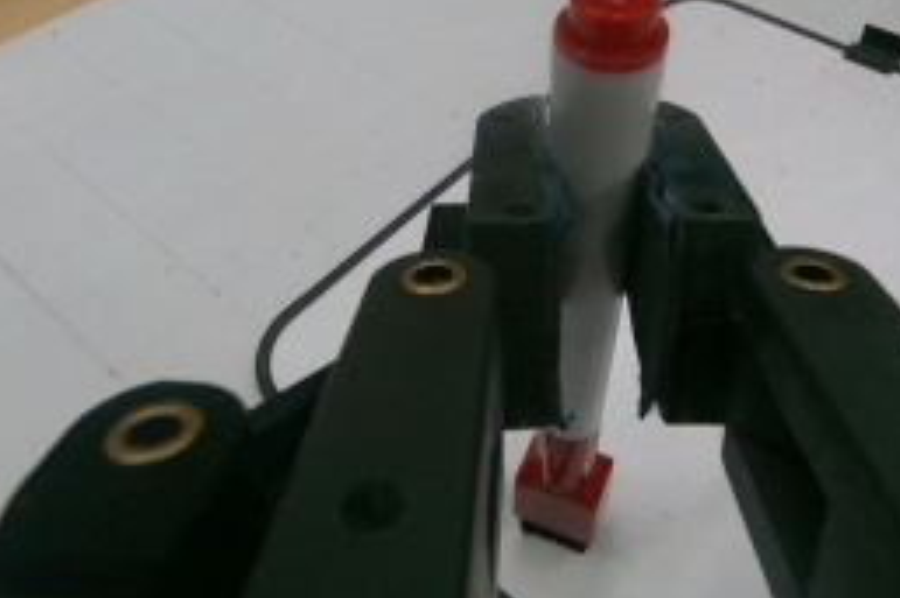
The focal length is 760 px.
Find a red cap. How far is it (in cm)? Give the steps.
Position in the image: (611, 29)
Endpoints: (558, 20), (663, 20)
Span in pixels = 663 − 558 = 105 px
True span ≈ 1.2 cm
Distance = focal length × true span ÷ span in pixels = 760 × 1.2 ÷ 105 = 8.7 cm
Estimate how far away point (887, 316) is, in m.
0.070
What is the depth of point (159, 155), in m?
0.230
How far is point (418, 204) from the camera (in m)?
0.213
